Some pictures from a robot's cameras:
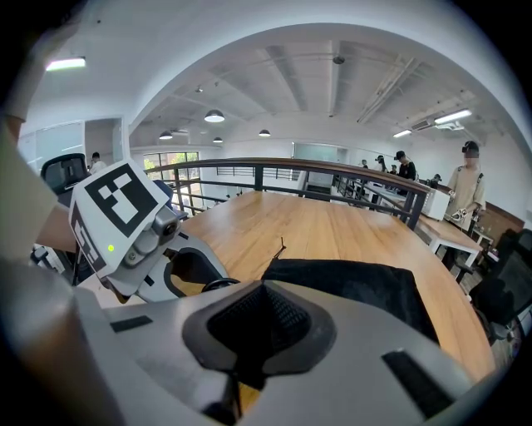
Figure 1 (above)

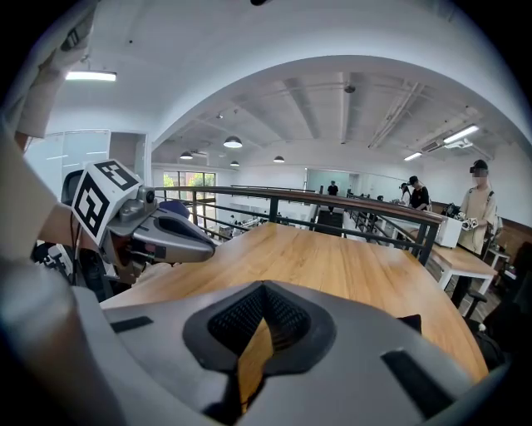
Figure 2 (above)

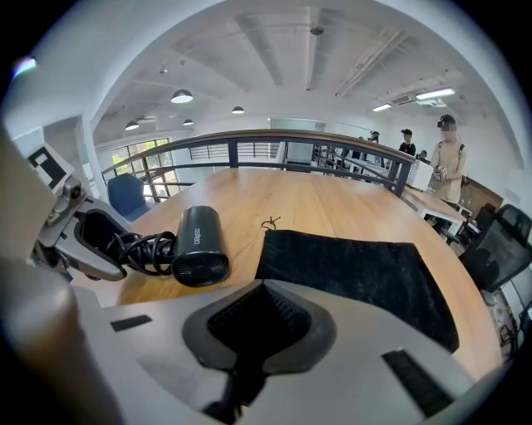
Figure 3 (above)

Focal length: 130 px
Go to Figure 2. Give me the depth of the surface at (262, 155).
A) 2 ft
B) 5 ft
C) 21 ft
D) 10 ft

C

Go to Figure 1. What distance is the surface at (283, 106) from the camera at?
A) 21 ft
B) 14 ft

B

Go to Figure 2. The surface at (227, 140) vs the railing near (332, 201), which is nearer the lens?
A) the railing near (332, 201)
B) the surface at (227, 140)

A

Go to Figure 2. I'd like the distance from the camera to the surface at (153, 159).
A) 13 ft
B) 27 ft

A

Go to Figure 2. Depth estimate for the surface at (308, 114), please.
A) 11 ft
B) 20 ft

A

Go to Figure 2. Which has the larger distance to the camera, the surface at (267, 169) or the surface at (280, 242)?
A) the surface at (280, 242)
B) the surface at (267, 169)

B

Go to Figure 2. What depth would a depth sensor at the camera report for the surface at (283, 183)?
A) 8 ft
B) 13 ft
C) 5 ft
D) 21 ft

D

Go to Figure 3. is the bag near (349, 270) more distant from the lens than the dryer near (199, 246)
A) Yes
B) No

A

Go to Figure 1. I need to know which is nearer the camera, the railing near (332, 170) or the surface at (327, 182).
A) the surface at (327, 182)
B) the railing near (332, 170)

B

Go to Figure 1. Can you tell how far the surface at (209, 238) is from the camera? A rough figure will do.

1 ft

